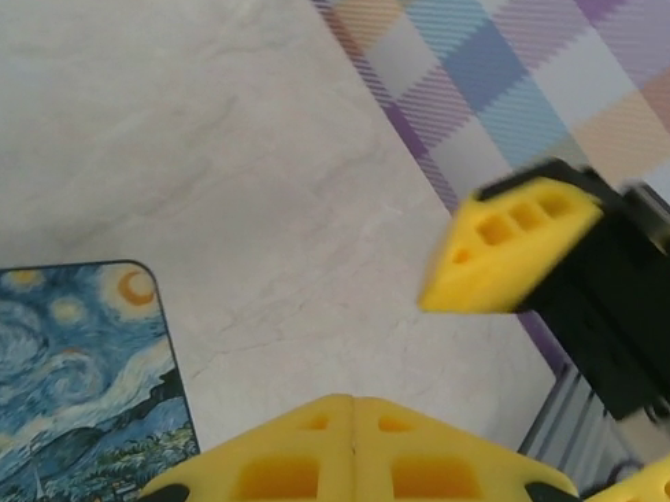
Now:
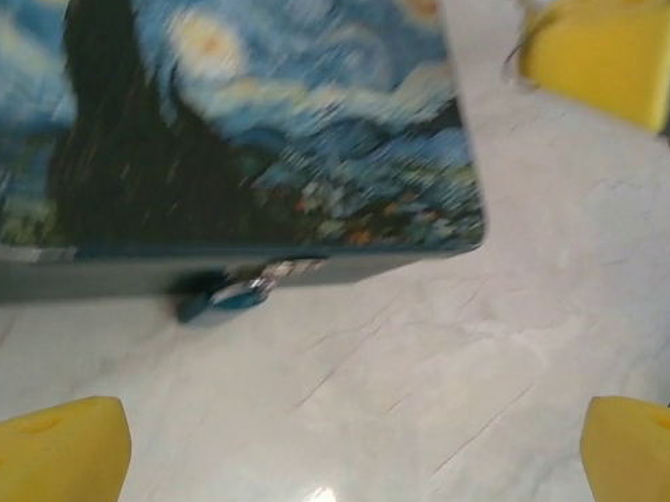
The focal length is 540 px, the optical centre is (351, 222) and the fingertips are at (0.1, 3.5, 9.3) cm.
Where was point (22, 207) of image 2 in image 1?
out of view
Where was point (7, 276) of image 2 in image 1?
out of view
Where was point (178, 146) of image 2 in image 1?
out of view
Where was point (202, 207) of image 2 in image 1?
out of view
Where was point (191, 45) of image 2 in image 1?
out of view
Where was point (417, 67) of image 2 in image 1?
[129, 361]
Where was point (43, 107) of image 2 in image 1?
out of view
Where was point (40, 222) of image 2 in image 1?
out of view
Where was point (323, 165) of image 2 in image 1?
[25, 495]
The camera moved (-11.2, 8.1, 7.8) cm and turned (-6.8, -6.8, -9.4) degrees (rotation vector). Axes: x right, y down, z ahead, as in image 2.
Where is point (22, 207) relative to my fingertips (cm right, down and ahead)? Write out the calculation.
Same point in image 1: out of view, so can't triangulate
Estimated depth ≈ 11.2 cm
Right of the camera = (x - centre x) · depth / focal length = (22 - 351) · 11.2 / 540 = -6.8 cm
Down from the camera = (y - centre y) · depth / focal length = (207 - 222) · 11.2 / 540 = -0.3 cm
From the fingertips = (right, down, depth) - fingertips = (-6.8, -0.3, 11.2) - (0.1, 3.5, 9.3) = (-6.9, -3.8, 1.9) cm
Would closing now pinch that exact spot? no
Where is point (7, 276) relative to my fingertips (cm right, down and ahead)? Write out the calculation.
Same point in image 1: out of view, so can't triangulate
Estimated depth ≈ 12.8 cm
Right of the camera = (x - centre x) · depth / focal length = (7 - 351) · 12.8 / 540 = -8.2 cm
Down from the camera = (y - centre y) · depth / focal length = (276 - 222) · 12.8 / 540 = 1.3 cm
From the fingertips = (right, down, depth) - fingertips = (-8.2, 1.3, 12.8) - (0.1, 3.5, 9.3) = (-8.3, -2.2, 3.5) cm
Would closing now pinch that exact spot? no
